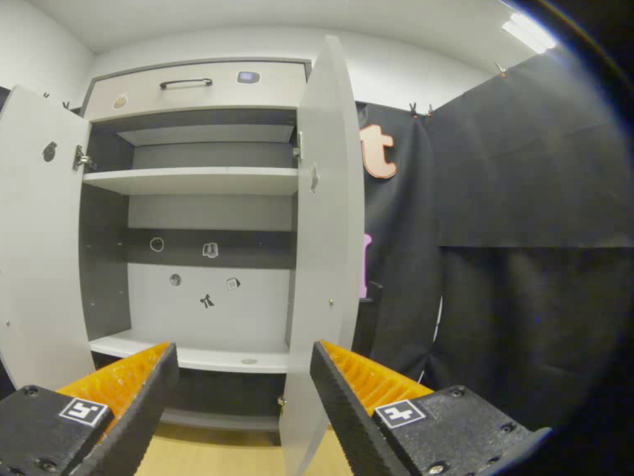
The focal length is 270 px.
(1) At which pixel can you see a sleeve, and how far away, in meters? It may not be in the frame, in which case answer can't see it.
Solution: can't see it
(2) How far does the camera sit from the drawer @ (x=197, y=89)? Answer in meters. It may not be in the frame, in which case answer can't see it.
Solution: 0.393 m
